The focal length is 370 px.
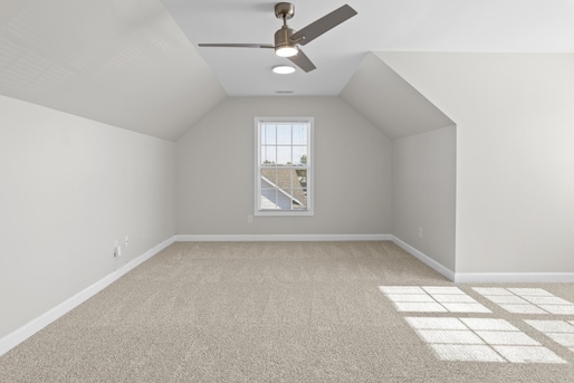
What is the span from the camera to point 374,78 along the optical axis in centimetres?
438

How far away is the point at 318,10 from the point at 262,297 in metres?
2.53

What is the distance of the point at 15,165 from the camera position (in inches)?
97.0

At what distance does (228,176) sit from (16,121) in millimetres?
3779

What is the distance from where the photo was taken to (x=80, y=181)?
3.29m

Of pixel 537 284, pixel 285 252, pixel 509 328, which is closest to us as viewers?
pixel 509 328

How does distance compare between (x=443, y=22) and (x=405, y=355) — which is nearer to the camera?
(x=405, y=355)

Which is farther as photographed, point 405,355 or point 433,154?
point 433,154

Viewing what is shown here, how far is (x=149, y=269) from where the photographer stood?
4.41 m

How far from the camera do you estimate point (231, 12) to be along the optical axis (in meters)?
2.81

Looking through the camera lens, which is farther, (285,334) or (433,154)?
(433,154)

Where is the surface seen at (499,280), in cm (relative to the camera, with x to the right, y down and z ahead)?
(227, 95, 392)

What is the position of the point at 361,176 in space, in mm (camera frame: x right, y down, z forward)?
(1256, -251, 6171)

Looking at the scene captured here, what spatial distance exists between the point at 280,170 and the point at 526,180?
11.8 feet

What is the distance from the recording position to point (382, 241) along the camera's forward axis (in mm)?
6086

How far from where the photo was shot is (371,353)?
7.85ft

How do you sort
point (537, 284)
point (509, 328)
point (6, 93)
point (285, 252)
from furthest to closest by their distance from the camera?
point (285, 252) > point (537, 284) > point (509, 328) > point (6, 93)

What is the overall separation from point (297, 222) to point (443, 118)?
302cm

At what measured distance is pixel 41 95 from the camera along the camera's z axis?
2.61 m

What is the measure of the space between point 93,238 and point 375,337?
272 centimetres

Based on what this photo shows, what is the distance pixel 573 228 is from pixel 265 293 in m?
3.34

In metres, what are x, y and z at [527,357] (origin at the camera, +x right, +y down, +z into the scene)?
(1.53, 1.05, 2.35)

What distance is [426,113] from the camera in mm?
4162
